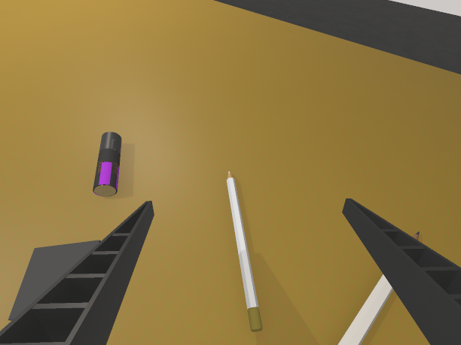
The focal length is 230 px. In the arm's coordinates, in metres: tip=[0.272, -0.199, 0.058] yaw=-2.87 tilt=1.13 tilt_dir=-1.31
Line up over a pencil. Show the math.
Pencil: pixel (244, 258)
Spot straight below the gripper: (241, 243)
Error right in the picture ≈ 0.002 m
Error up in the picture ≈ -0.012 m
Picture right, in the arm's axes = (cos(yaw), sin(yaw)) = (cos(-2.87), sin(-2.87)) = (-0.963, -0.268)
Picture up, in the arm's axes = (-sin(yaw), cos(yaw)) = (0.268, -0.963)
Move = error right * picture right + error up * picture up = 0.002 * (-0.963, -0.268) + (-0.012) * (0.268, -0.963) = (-0.005, 0.011) m
Goal = tip + move = (0.272, -0.199) + (-0.005, 0.011) = (0.267, -0.188) m
Length of the move = sqrt((-0.005)^2 + 0.011^2) = 0.012 m
Lined up before moving (within 0.02 m)? 0.012 < 0.02, so yes
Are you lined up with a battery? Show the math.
Battery: pixel (108, 165)
Spot straight below the gripper: (241, 243)
Error right in the picture ≈ -0.113 m
Error up in the picture ≈ 0.066 m
Picture right, in the arm's axes = (cos(yaw), sin(yaw)) = (cos(-2.87), sin(-2.87)) = (-0.963, -0.268)
Picture up, in the arm's axes = (-sin(yaw), cos(yaw)) = (0.268, -0.963)
Move = error right * picture right + error up * picture up = -0.113 * (-0.963, -0.268) + 0.066 * (0.268, -0.963) = (0.127, -0.033) m
Goal = tip + move = (0.272, -0.199) + (0.127, -0.033) = (0.399, -0.232) m
Length of the move = sqrt(0.127^2 + (-0.033)^2) = 0.131 m
Lined up (within 0.02 m)? 0.131 >= 0.02, so no
